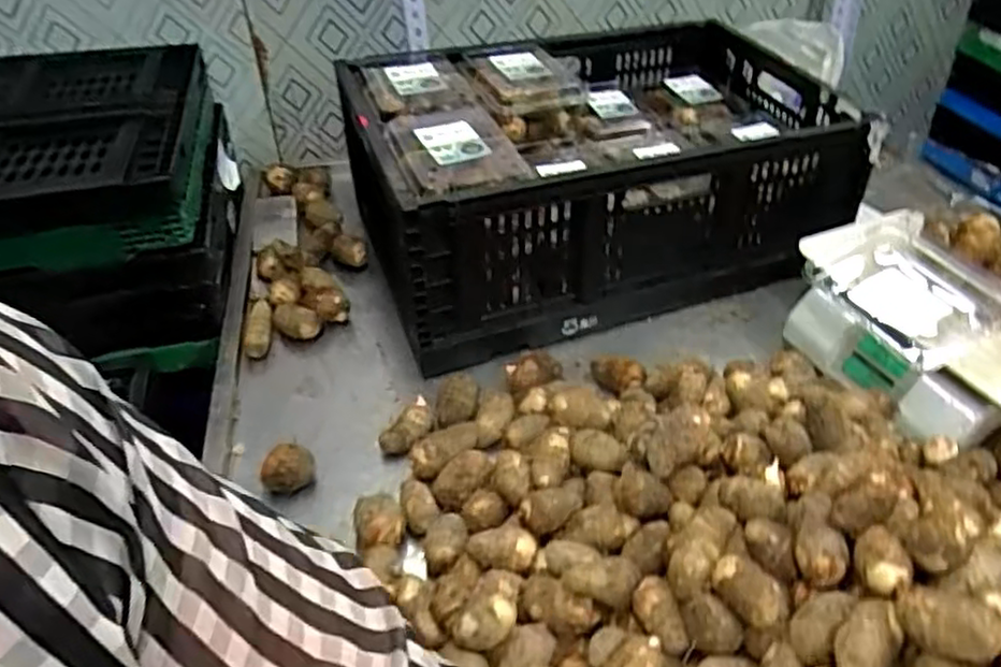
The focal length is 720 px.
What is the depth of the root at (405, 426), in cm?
72.6
